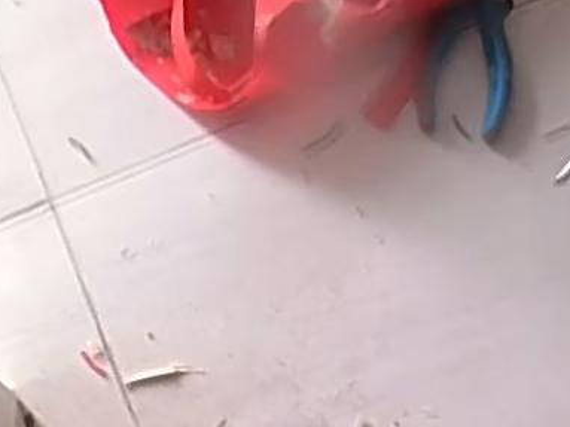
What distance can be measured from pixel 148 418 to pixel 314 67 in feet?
0.818

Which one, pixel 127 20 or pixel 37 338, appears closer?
pixel 37 338

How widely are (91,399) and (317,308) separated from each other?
0.149 metres

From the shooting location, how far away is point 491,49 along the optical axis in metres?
0.691

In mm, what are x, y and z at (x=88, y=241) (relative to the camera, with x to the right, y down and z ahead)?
(-128, 18, 657)

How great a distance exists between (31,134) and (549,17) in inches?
14.98

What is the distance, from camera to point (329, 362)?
0.614 meters

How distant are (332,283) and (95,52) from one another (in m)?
0.252

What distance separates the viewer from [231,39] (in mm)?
719

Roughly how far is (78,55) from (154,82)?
6.9 cm

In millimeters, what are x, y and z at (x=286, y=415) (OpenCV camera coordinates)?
(1, 121, 599)

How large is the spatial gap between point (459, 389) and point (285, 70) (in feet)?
0.766

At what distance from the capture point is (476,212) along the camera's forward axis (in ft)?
2.145

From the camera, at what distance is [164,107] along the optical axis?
69.8cm

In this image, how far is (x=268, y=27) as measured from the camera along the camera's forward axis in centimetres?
64.1

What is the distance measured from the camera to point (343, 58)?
661 mm

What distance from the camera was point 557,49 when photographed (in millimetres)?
706

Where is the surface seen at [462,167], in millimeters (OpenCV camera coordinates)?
(120, -31, 671)

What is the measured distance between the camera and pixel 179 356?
620mm

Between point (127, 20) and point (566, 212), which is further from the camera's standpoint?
point (127, 20)
